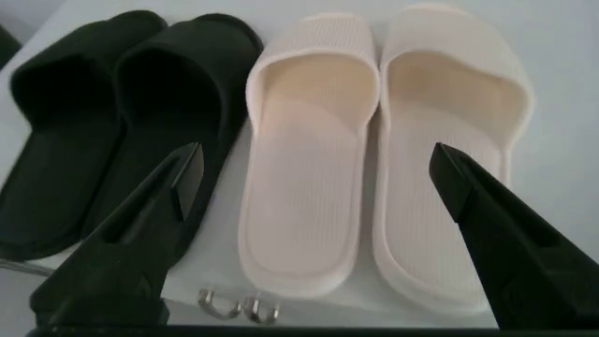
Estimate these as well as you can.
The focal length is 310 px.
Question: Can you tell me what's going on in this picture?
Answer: Two pairs of slippers, one black and one cream, sit side by side on a pale surface. A dark gripper reaches in from both sides in front of them, and some small shiny curved metal pieces are near the bottom.

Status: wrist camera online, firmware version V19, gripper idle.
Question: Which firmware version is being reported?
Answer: V19

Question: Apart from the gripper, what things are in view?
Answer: Black slippers, cream slippers, small curved metal pieces, a white surface

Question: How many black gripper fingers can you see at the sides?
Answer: Two

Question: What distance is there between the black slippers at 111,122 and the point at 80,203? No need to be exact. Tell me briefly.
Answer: roughly 10 cm

